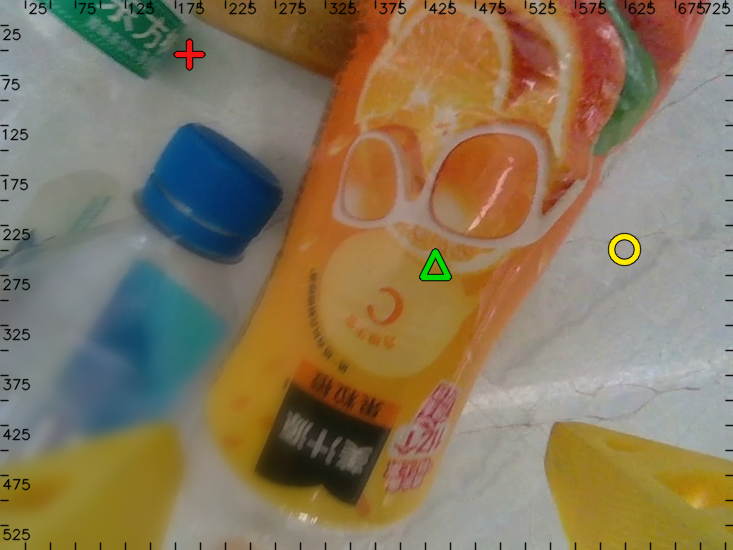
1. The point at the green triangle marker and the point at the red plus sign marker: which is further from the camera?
The point at the red plus sign marker.
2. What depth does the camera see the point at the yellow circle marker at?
13.1 centimetres.
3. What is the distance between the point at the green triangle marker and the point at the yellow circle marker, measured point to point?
8.3 centimetres.
